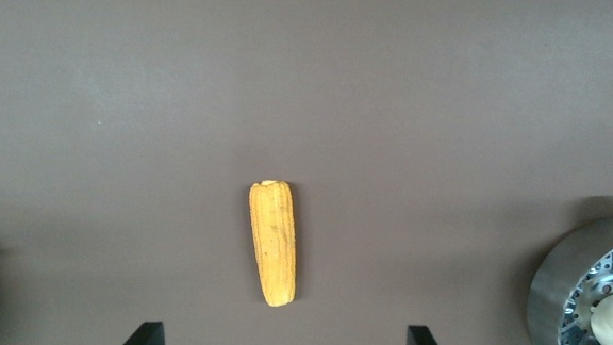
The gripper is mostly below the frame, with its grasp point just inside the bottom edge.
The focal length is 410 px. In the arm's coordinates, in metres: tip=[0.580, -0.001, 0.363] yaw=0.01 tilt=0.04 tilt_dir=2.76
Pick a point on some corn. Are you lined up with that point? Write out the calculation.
Corn: at (272, 220)
Going straight down, the gripper lands at: (315, 202)
Offset right in the picture ≈ -0.049 m
Offset up in the picture ≈ -0.016 m
Picture right, in the arm's axes = (cos(yaw), sin(yaw)) = (cos(0.01), sin(0.01)) = (1.000, 0.010)
Picture up, in the arm's axes = (-sin(yaw), cos(yaw)) = (-0.010, 1.000)
Move = offset right × picture right + offset up × picture up = -0.049 × (1.000, 0.010) + (-0.016) × (-0.010, 1.000) = (-0.049, -0.016) m
New position = tip + move = (0.580, -0.001) + (-0.049, -0.016) = (0.531, -0.017) m
Distance to move = √((-0.049)² + (-0.016)²) = 0.052 m
Lined up (within 0.02 m)? 0.052 ≥ 0.02, so no
